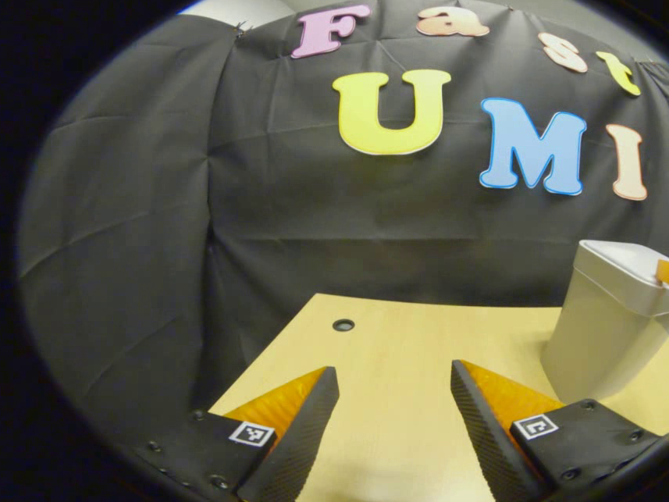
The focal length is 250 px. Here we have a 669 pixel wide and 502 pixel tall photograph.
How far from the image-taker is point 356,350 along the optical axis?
2.061ft

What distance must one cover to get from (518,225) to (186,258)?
1.275 meters

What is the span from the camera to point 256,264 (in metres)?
1.051

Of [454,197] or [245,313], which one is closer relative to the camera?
[454,197]

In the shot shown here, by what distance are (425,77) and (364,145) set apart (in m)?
0.380

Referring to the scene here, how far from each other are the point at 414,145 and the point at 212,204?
0.884 m

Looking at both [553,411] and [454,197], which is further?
[454,197]

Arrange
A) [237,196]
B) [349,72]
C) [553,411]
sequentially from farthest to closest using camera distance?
[237,196], [349,72], [553,411]

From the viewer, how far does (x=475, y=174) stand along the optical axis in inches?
27.27

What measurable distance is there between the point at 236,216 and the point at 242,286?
1.192ft

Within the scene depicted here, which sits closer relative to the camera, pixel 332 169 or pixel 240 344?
pixel 332 169

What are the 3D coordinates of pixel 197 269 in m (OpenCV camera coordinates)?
(-0.607, 0.085, 0.973)

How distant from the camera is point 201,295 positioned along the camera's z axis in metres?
1.000

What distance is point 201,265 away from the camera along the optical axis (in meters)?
0.998

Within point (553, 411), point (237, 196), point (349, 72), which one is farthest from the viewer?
point (237, 196)

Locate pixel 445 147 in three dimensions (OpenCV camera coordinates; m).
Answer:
(0.348, -0.395, 0.704)

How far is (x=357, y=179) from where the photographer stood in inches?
32.35

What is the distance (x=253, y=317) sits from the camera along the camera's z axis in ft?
3.773

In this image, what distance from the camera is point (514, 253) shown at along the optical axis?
71.0 cm

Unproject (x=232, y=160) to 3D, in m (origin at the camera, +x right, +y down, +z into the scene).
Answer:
(-0.453, -0.428, 0.942)

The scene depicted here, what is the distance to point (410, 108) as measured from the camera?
0.702 metres

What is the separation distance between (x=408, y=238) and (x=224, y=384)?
118.7 cm

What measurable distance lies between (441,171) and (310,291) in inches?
28.14
